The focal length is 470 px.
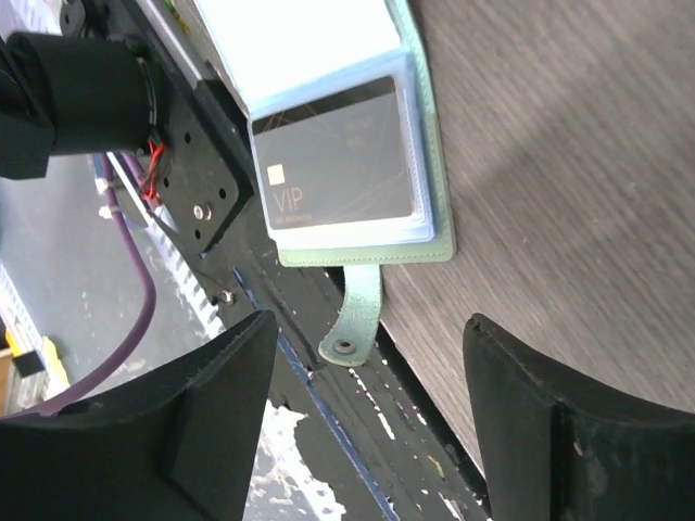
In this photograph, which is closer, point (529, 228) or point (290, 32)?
point (529, 228)

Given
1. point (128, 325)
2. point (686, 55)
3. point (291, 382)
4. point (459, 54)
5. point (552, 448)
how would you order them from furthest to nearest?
point (128, 325) → point (291, 382) → point (459, 54) → point (686, 55) → point (552, 448)

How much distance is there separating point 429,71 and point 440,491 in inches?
7.55

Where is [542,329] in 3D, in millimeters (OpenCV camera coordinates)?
(73, 26, 172)

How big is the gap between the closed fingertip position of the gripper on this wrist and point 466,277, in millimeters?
59

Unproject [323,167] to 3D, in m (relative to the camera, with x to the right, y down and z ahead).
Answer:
(-0.010, -0.041, 0.208)

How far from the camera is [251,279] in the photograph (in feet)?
0.914

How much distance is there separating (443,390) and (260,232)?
13.1cm

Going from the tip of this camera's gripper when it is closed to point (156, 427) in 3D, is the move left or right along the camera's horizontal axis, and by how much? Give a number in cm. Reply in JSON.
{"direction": "left", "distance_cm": 3.5}

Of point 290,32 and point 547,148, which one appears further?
point 290,32

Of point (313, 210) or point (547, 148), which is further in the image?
point (313, 210)

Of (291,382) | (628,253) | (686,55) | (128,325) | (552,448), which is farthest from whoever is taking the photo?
(128,325)

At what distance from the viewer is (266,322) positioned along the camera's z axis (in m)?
0.140

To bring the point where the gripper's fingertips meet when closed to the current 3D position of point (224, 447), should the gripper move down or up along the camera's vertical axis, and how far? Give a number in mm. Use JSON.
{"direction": "down", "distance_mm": 20}

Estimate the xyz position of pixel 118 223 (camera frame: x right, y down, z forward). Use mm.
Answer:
(-166, -27, 351)

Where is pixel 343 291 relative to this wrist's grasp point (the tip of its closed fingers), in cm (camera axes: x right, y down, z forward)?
(-0.8, -0.4, 8.7)

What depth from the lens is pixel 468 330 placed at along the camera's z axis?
0.139 meters

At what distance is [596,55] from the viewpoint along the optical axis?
0.139m

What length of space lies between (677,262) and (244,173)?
0.203 meters

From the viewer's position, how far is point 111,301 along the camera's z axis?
41.6 centimetres

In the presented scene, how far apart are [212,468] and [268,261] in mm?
176

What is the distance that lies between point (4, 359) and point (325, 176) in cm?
365.1

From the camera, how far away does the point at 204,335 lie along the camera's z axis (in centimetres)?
32.7

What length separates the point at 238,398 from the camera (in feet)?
0.369

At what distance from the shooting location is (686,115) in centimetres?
12.8

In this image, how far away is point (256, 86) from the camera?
0.224 metres

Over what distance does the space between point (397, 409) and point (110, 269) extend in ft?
0.943
